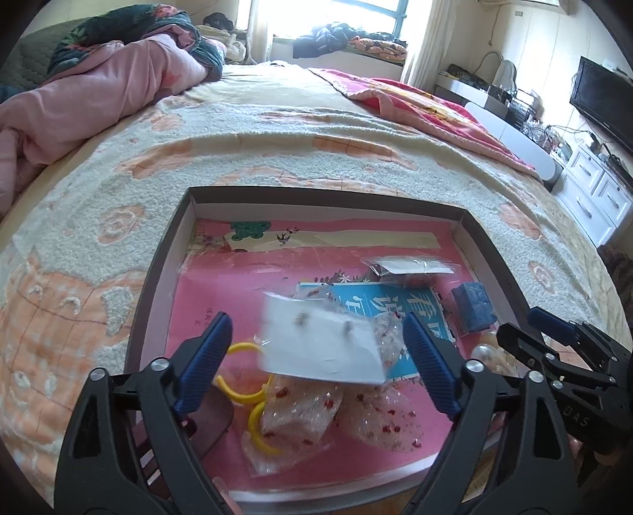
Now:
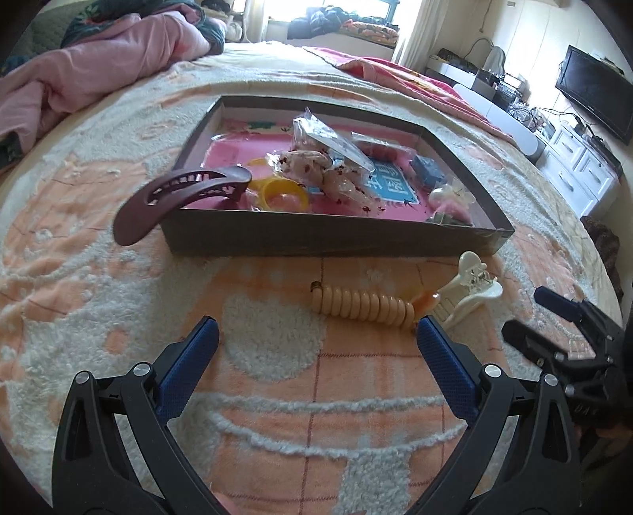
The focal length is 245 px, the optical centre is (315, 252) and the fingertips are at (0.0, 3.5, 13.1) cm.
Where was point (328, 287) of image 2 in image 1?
out of view
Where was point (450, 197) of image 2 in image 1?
[498, 363]
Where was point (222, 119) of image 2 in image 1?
[195, 220]
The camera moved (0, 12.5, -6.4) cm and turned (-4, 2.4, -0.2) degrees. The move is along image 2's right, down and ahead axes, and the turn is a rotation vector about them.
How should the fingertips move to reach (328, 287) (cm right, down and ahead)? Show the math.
Match in image 1: out of view, so can't triangulate
Depth by eye ~ 13.3 cm
Right of the camera = (x - centre x) * depth / focal length = (328 - 315) * 13.3 / 245 = 0.7 cm
Down from the camera = (y - centre y) * depth / focal length = (287 - 252) * 13.3 / 245 = 1.9 cm
Offset = (right, down, depth) - fingertips = (0.7, 1.9, 13.3) - (0.0, 3.5, 13.1) = (0.7, -1.6, 0.2) cm
Between the fingers? maybe
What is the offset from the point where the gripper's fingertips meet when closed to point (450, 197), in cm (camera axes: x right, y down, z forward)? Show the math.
Match in image 1: (498, 363)
Lens distortion: too large to triangulate
Depth by eye ~ 20.3 cm
Right of the camera ~ 12.8 cm
Down from the camera ~ -5.2 cm
Offset = (right, down, depth) - fingertips = (12.8, -5.2, 20.3) - (0.0, 3.5, 13.1) = (12.8, -8.7, 7.2) cm
Between the fingers? no
